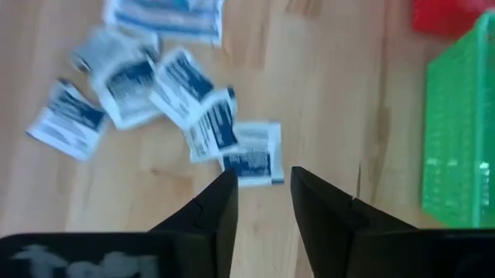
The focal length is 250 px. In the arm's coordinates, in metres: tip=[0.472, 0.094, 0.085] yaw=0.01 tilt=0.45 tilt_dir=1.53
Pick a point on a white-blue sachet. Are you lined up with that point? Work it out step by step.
White-blue sachet: at (251, 157)
Going straight down, the gripper lands at: (257, 173)
Error right in the image ~ -0.004 m
Error up in the image ~ 0.012 m
Image right, in the arm's axes = (cos(yaw), sin(yaw)) = (cos(0.01), sin(0.01)) = (1.000, 0.010)
Image up, in the arm's axes = (-sin(yaw), cos(yaw)) = (-0.010, 1.000)
Move = error right * image right + error up * image up = -0.004 * (1.000, 0.010) + 0.012 * (-0.010, 1.000) = (-0.004, 0.012) m
Target = tip + move = (0.472, 0.094) + (-0.004, 0.012) = (0.468, 0.106) m
Distance to move = sqrt((-0.004)**2 + 0.012**2) = 0.013 m
Lined up (within 0.02 m)? 0.013 < 0.02, so yes
